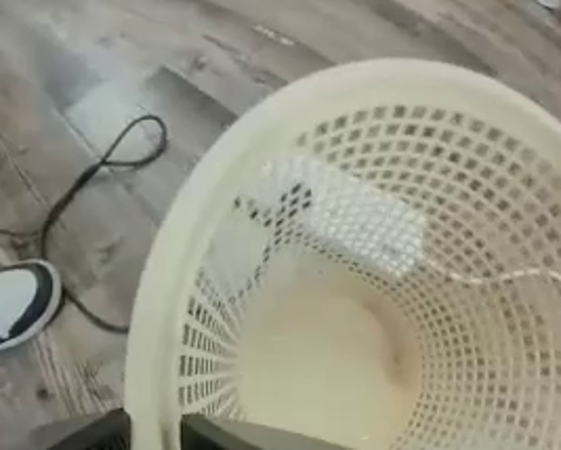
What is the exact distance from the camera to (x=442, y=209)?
0.213 metres

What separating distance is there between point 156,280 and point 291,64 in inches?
19.54

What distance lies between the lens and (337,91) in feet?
0.498

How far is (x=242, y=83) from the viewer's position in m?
0.484

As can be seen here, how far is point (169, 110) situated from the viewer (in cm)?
44.8

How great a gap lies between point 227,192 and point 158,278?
46 millimetres

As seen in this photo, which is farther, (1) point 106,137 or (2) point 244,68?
(2) point 244,68

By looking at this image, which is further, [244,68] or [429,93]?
[244,68]

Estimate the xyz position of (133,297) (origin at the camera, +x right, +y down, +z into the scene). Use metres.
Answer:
(-0.165, 0.084, 0.331)

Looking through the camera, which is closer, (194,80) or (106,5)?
(194,80)

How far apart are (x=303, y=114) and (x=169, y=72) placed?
1.417 feet

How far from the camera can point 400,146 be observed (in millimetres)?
185

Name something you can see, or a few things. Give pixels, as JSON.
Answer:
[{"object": "thin black cable", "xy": [82, 179]}, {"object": "cream round plastic wastebasket", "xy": [427, 287]}]

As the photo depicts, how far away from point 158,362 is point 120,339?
0.259 meters

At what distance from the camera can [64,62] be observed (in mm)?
484

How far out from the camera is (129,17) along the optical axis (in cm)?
54.9

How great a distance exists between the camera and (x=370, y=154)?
7.14 inches

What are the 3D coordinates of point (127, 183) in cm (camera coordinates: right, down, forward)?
(-19.9, -5.9, 38.8)
